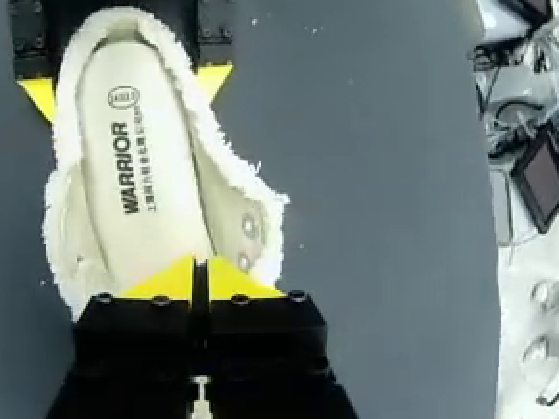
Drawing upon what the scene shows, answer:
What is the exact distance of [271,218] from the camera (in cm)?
16.0

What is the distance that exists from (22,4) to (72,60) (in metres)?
0.04

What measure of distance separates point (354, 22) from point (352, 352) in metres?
0.24

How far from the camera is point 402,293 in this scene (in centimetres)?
30.8

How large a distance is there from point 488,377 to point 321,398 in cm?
40.7

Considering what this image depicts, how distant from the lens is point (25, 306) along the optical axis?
0.713 feet

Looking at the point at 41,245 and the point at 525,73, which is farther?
the point at 525,73

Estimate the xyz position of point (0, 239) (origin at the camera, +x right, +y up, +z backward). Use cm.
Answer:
(-16.6, -2.7, -20.7)

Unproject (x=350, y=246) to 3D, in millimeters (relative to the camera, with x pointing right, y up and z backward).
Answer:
(50, -28, -285)

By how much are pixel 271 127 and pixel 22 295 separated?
0.634 ft

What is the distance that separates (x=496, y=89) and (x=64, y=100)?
1.21 meters

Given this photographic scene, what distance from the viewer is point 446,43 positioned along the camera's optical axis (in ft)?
0.98

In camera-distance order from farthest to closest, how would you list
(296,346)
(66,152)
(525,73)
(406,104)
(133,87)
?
1. (525,73)
2. (406,104)
3. (133,87)
4. (66,152)
5. (296,346)

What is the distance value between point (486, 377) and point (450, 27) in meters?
0.35

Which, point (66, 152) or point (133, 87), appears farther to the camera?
point (133, 87)

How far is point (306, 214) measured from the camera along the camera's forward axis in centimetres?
27.0

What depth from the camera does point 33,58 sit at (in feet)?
0.56

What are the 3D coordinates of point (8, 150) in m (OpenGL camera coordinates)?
(-0.160, 0.028, -0.202)

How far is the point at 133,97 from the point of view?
7.87 inches

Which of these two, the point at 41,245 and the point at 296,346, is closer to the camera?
the point at 296,346

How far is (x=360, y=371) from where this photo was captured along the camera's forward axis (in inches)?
12.05

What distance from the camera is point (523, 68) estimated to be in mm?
1004

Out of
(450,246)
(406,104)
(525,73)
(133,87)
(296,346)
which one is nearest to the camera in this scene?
(296,346)
